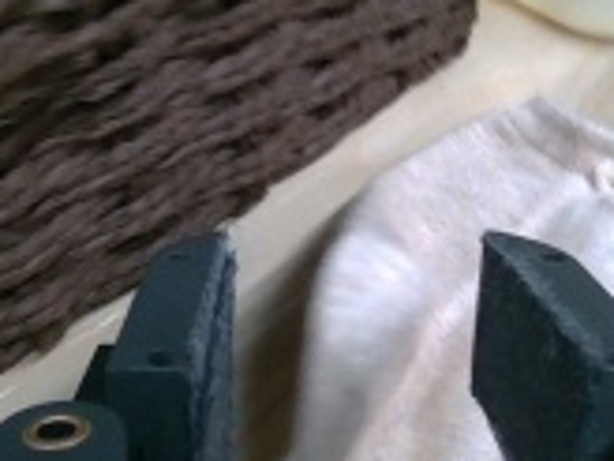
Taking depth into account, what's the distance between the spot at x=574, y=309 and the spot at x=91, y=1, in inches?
2.9 inches

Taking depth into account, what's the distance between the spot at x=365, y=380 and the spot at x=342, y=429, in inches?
0.4 inches

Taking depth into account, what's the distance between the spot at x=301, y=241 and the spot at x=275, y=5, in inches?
2.1 inches

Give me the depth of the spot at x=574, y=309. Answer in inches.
3.3 inches

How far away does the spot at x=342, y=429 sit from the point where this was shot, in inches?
5.9 inches

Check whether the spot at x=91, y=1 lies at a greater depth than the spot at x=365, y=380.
No

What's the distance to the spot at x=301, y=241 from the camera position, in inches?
7.2 inches

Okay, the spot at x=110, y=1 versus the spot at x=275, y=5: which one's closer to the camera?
The spot at x=110, y=1

